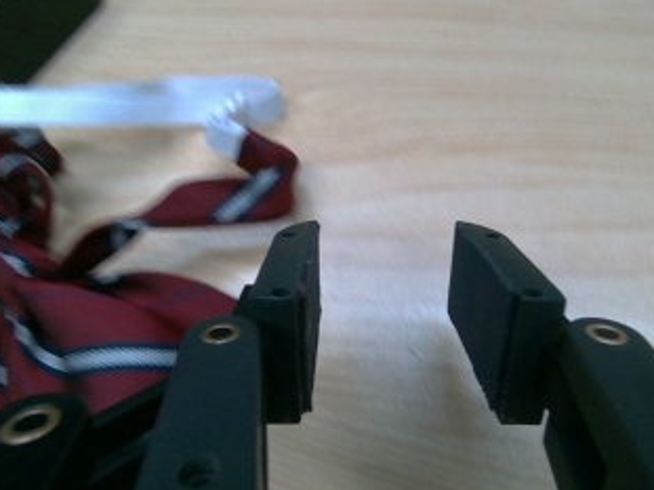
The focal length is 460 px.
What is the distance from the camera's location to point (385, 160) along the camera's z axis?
0.152 meters

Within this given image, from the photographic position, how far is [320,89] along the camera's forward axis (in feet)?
0.566

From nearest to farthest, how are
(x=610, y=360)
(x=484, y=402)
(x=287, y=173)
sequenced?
1. (x=610, y=360)
2. (x=484, y=402)
3. (x=287, y=173)

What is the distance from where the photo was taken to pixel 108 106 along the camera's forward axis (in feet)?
0.469

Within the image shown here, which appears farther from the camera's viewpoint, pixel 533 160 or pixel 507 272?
pixel 533 160

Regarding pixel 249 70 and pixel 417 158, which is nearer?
pixel 417 158

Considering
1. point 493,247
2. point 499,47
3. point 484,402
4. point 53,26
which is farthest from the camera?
point 53,26

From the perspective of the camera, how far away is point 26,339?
11.9cm

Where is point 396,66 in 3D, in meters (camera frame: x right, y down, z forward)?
(0.027, -0.069, 0.174)

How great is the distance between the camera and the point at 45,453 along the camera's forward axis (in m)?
0.052

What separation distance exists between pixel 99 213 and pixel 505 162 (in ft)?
0.441

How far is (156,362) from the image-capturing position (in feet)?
0.369

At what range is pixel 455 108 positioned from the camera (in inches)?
6.29

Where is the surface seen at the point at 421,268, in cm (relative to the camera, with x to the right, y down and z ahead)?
(2.7, 0.7, 13.1)

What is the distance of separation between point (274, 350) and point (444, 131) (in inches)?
4.34

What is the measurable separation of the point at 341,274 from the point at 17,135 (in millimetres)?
108

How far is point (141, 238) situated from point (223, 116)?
0.154ft

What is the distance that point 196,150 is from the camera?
6.46 inches

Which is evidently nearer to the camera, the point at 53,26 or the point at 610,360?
the point at 610,360

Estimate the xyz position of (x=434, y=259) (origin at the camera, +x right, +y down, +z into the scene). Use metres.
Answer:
(0.031, 0.004, 0.132)

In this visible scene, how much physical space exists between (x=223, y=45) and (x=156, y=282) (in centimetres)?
11.3

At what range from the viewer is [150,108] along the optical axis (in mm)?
150

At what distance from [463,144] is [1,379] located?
0.493 ft
